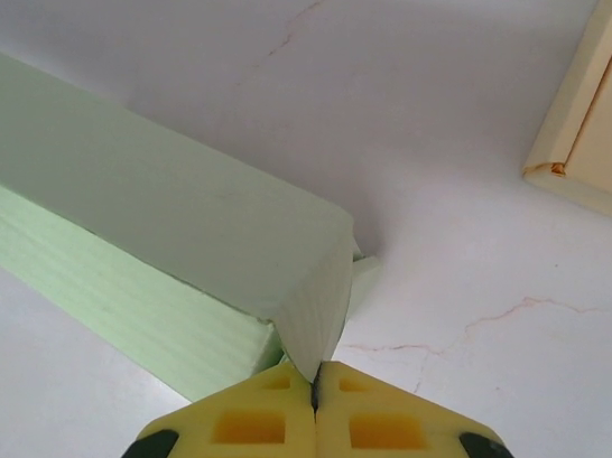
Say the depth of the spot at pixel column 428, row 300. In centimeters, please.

20 cm

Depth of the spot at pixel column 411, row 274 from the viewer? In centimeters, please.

20 cm

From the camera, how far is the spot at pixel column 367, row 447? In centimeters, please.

7 cm

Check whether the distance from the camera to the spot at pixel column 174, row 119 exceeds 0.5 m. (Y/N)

N

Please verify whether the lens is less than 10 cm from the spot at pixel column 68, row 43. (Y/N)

N

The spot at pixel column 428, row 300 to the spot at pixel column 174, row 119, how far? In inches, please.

6 in

